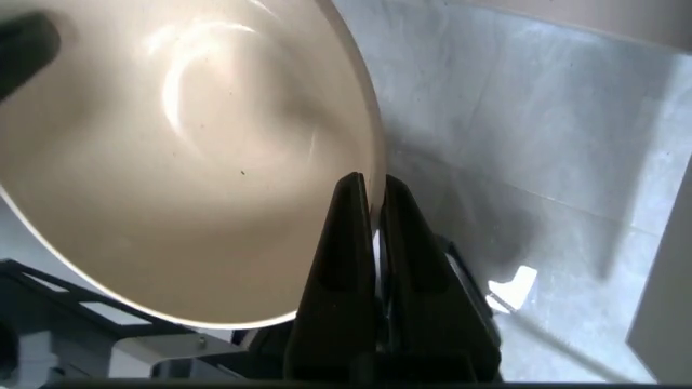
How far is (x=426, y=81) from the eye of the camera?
66.8 centimetres

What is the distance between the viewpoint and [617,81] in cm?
56.9

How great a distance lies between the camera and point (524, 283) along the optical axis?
0.70m

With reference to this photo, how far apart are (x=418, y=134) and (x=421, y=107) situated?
0.170 ft

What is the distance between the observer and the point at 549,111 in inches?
24.08

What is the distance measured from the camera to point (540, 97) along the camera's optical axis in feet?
2.00

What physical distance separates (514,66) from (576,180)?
232 mm

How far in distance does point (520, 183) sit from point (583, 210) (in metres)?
0.12

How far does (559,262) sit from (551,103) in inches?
11.72

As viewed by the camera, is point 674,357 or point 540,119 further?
point 540,119

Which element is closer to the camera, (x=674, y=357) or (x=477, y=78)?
(x=674, y=357)

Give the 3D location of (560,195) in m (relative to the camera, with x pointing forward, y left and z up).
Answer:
(0.636, -0.390, -0.004)

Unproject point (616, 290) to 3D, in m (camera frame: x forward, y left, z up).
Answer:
(0.641, -0.498, -0.180)

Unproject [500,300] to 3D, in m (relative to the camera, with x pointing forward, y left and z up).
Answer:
(0.726, -0.319, -0.225)

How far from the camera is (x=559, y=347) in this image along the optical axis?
27.81 inches

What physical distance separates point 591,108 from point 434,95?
26.4 cm

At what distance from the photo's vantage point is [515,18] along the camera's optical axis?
595mm

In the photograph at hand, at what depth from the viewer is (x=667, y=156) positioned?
1.872 ft

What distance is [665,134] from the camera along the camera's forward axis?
56.5 centimetres

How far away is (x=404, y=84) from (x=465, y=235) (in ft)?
1.06

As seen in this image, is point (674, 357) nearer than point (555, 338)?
Yes
